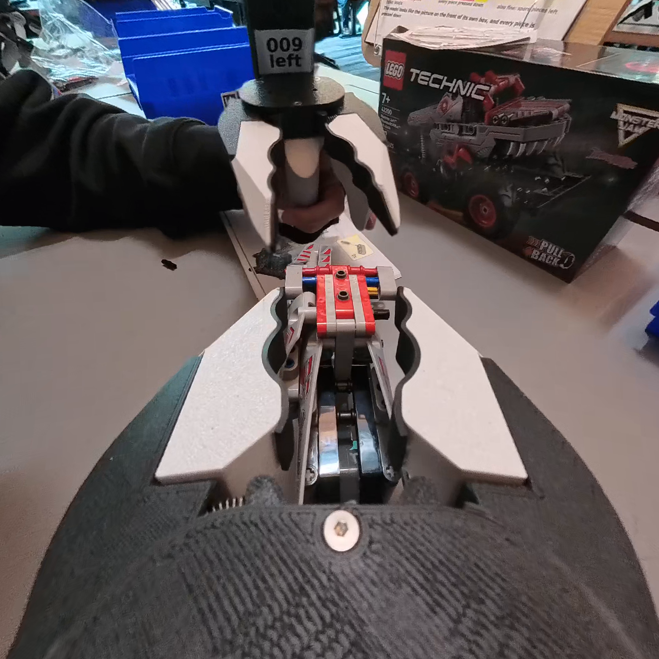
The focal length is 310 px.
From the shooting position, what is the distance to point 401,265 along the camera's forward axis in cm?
28.8

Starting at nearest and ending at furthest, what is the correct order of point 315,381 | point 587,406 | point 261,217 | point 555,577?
point 555,577
point 315,381
point 261,217
point 587,406

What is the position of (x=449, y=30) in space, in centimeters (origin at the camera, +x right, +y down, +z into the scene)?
(12.3, -30.6, 29.4)

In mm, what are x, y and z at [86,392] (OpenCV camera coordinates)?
(-168, 43, 222)

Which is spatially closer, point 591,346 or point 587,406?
point 587,406

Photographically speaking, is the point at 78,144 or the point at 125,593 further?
the point at 78,144

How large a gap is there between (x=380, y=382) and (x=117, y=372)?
202 mm

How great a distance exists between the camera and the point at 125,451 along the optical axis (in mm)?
68

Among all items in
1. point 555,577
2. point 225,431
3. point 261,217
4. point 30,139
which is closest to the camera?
point 555,577

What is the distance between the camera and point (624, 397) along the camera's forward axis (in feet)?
0.645

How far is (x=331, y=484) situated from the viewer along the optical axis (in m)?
0.122

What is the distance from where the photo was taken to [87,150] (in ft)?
0.956

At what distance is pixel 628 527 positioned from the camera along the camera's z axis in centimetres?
15.5

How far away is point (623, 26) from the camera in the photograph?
1049 millimetres

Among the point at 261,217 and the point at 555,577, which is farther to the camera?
the point at 261,217

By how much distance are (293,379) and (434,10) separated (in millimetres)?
502

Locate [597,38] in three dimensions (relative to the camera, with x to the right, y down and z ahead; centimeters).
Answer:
(24.6, -26.7, 25.9)

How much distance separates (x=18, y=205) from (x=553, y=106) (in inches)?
18.95

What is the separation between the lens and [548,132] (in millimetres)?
218

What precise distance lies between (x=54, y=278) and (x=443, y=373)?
0.367 metres

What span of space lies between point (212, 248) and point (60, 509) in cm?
23.2

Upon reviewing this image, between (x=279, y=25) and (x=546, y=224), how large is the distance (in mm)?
249

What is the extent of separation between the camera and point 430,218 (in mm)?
335
